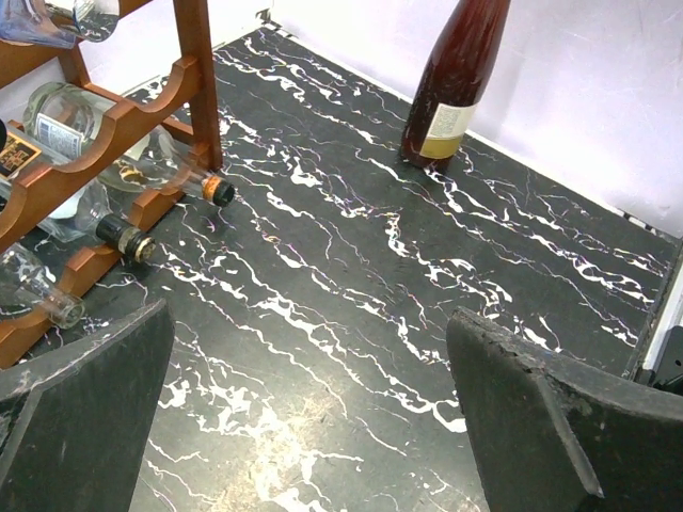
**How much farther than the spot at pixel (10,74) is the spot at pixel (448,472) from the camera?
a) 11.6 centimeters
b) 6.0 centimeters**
a) 11.6 centimeters

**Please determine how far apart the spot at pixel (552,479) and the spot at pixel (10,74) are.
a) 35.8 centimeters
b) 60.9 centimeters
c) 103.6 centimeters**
a) 35.8 centimeters

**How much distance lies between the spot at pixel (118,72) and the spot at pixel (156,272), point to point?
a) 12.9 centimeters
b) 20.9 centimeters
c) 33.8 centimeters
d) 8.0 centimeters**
c) 33.8 centimeters

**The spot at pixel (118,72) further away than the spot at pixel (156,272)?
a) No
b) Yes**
b) Yes

